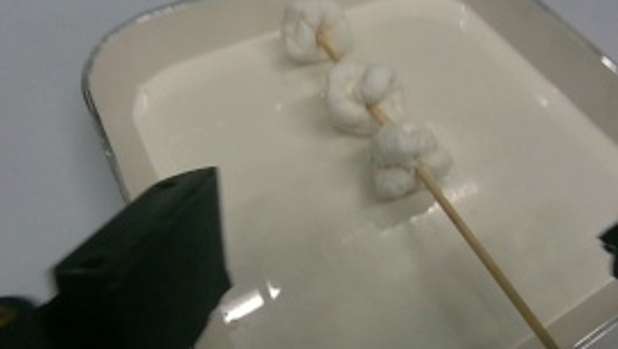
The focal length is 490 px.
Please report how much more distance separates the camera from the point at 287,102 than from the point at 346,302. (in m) 0.04 m
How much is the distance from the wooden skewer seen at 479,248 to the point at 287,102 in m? 0.08 m
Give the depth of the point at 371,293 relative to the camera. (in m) 0.13 m
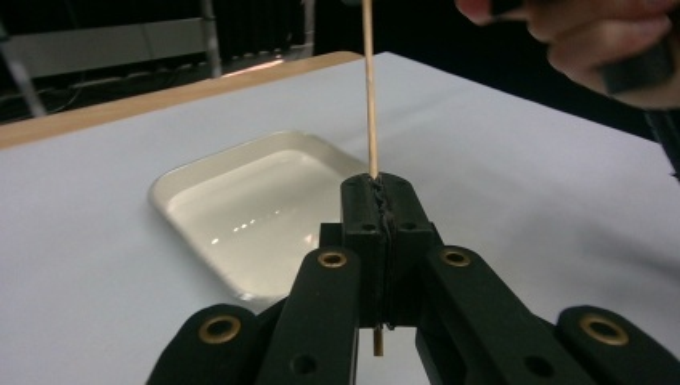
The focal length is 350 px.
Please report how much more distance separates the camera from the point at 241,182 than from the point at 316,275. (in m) 0.22 m
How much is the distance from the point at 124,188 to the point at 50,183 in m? 0.06 m
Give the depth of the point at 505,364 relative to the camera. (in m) 0.05 m
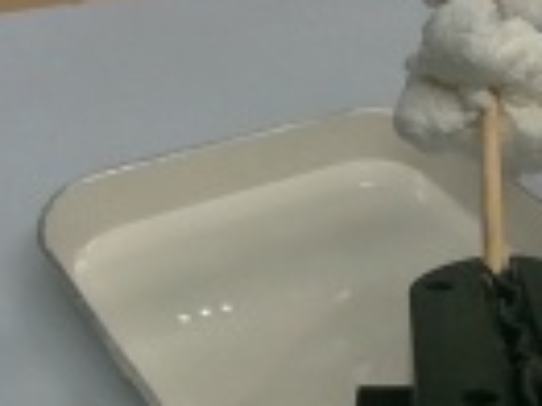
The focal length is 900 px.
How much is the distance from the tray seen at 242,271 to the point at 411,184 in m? 0.08 m
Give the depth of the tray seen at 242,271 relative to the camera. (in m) 0.28 m
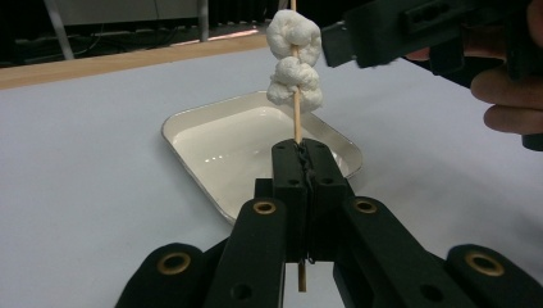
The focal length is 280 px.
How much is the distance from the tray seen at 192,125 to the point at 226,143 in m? 0.04 m
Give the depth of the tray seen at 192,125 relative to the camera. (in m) 0.28 m
